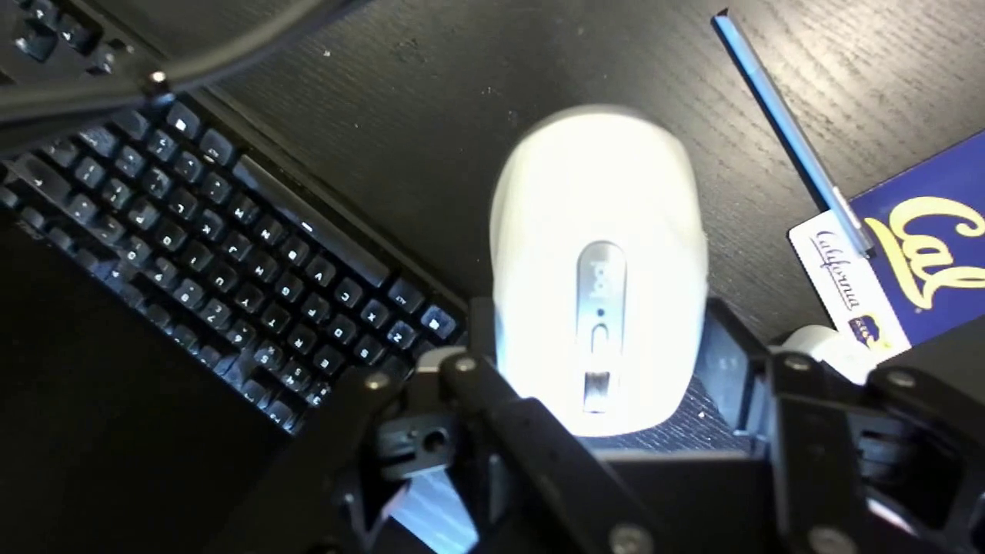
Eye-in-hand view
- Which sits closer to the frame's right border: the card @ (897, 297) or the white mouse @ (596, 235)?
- The card.
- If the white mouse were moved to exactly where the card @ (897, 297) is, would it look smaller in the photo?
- Yes.
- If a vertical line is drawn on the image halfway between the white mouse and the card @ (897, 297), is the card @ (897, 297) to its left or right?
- Right.
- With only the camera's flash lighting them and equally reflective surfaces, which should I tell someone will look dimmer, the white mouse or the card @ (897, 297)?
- The card.
